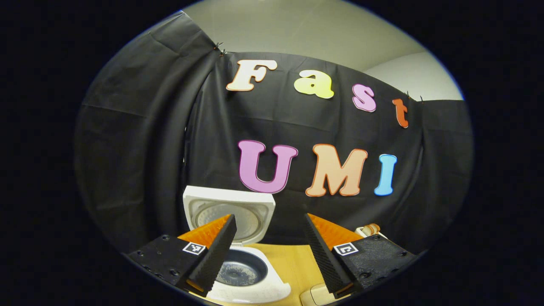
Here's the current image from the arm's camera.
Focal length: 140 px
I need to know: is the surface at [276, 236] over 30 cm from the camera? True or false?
True.
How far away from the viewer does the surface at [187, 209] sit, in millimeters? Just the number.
245
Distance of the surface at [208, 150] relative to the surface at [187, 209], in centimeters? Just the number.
43.5
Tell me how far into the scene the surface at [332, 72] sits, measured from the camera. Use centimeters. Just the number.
61.0
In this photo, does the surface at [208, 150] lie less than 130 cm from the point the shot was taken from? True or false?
True.
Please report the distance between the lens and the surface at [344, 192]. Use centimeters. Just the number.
60.1
